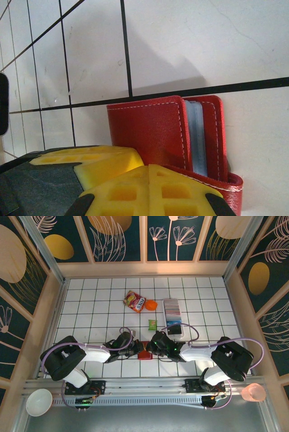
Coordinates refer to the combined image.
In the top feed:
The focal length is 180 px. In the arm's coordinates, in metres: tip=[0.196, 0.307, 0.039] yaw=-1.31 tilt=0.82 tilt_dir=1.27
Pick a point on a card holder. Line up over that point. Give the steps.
Card holder: pixel (149, 130)
Where the gripper would land: (178, 160)
Error right in the image ≈ -0.005 m
Error up in the image ≈ 0.022 m
Image right, in the arm's axes = (cos(yaw), sin(yaw)) = (cos(-1.31), sin(-1.31)) = (0.258, -0.966)
Image up, in the arm's axes = (-sin(yaw), cos(yaw)) = (0.966, 0.258)
Move = error right × image right + error up × image up = -0.005 × (0.258, -0.966) + 0.022 × (0.966, 0.258) = (0.020, 0.011) m
Goal = tip + move = (0.196, 0.307) + (0.020, 0.011) = (0.216, 0.318) m
Distance to move = √(0.020² + 0.011²) = 0.023 m
Lined up to begin with (within 0.02 m)? 0.023 ≥ 0.02, so no
